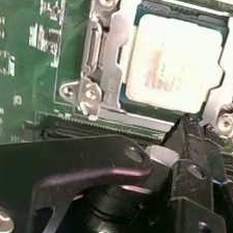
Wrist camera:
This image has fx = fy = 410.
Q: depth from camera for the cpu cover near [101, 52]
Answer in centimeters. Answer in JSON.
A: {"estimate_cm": 20.0}
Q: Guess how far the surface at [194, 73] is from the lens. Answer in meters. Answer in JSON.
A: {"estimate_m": 0.197}
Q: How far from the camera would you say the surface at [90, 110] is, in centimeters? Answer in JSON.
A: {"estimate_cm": 21.7}
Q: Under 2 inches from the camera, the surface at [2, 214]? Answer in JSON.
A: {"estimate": false}
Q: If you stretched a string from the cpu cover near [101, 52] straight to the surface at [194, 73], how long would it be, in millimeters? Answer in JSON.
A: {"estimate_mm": 45}
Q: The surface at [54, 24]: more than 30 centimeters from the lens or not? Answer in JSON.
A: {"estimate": false}
